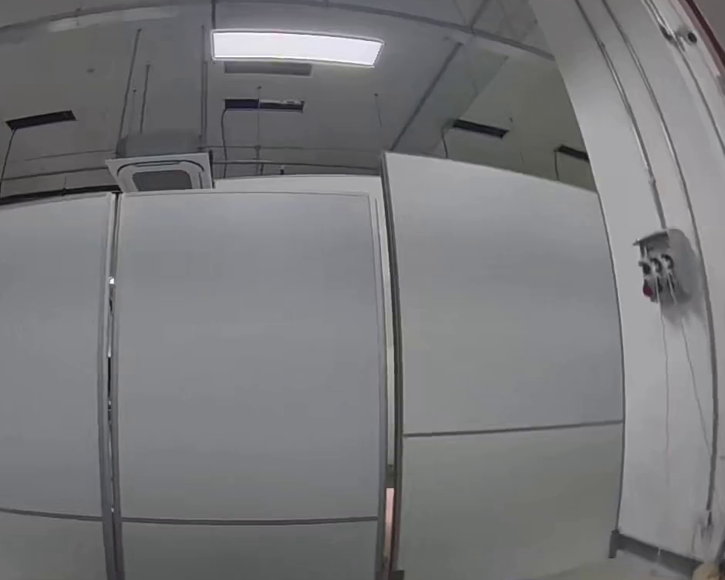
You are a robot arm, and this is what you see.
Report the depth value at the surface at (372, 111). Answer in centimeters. 719
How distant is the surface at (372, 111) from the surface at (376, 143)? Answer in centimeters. 99
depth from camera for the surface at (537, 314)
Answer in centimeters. 181
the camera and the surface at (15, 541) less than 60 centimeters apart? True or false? false
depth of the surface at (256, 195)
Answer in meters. 1.61
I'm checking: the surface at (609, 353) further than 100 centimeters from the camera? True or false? true
